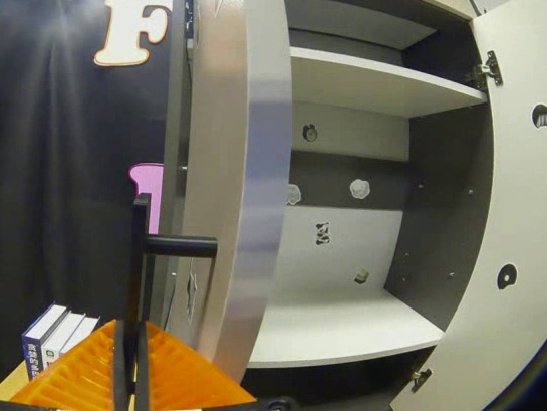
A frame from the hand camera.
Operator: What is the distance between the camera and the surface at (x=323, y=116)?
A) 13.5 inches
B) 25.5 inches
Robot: B)
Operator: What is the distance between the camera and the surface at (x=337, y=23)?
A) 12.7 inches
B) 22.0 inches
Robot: B)
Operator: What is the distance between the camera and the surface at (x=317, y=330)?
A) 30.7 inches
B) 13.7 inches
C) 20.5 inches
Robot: C)
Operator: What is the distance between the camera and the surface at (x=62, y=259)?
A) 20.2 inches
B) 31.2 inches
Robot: B)
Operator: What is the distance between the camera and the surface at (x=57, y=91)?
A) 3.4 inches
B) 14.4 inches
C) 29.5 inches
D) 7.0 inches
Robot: C)
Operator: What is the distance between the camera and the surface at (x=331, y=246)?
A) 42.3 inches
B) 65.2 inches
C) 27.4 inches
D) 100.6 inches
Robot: C)
